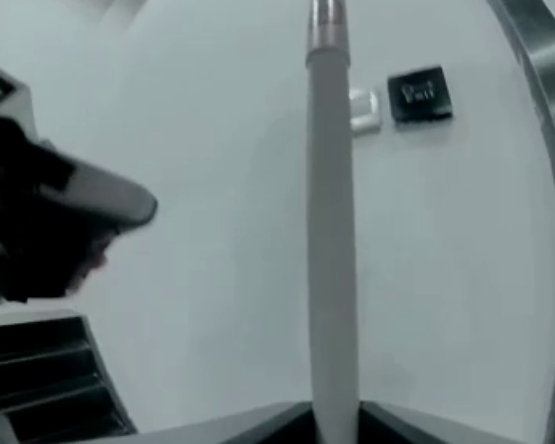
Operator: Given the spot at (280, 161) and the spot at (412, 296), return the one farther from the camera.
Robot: the spot at (280, 161)
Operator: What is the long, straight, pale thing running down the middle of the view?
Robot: A grey rod with a shiny metallic end.
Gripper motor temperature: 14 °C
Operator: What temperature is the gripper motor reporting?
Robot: The gripper motor is reporting 14 °C.
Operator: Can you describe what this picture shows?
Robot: A pale rod with a metallic end runs down in front of a smooth whitish surface, with a small black square bearing light markings at the upper right and dark equipment at the left.
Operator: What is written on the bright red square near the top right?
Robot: The square is black, not red.
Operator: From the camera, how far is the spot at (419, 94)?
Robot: 314 mm
